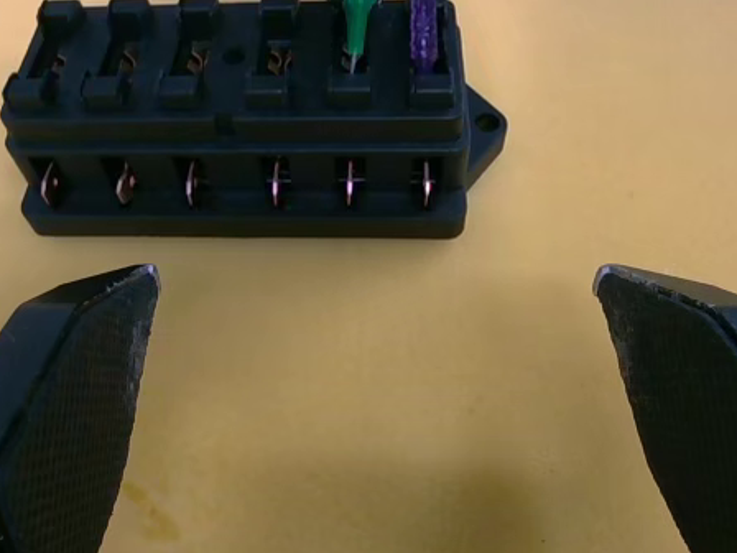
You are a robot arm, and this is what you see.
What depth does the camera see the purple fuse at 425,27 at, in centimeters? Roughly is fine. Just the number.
12
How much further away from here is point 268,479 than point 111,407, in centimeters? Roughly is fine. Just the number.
3
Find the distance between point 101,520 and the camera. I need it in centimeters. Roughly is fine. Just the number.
8
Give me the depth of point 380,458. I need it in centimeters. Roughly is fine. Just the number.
12
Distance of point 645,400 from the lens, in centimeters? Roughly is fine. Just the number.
9
